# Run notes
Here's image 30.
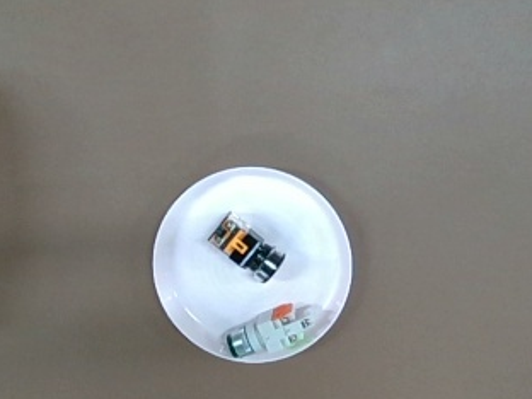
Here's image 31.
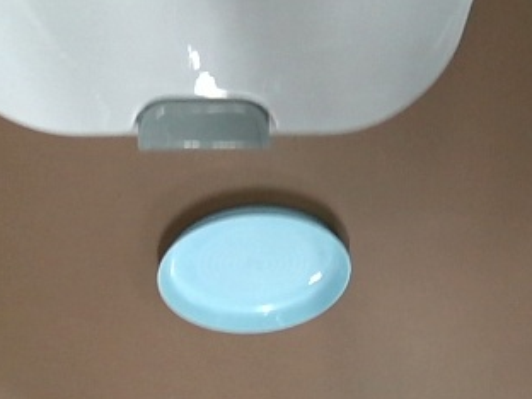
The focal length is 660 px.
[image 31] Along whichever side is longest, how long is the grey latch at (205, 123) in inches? Estimated 2.5 inches.
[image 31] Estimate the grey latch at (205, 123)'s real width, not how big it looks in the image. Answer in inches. About 1.0 inches, judging by the image.
